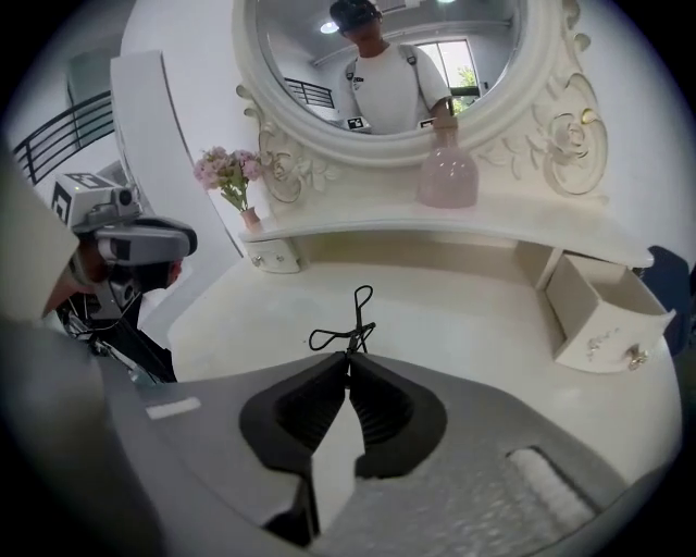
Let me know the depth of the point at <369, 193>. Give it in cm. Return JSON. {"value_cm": 28.3}
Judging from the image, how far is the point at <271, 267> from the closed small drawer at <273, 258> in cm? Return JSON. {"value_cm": 2.8}
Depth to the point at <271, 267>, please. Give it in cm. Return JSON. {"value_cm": 33.1}
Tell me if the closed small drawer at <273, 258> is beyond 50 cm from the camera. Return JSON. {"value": false}
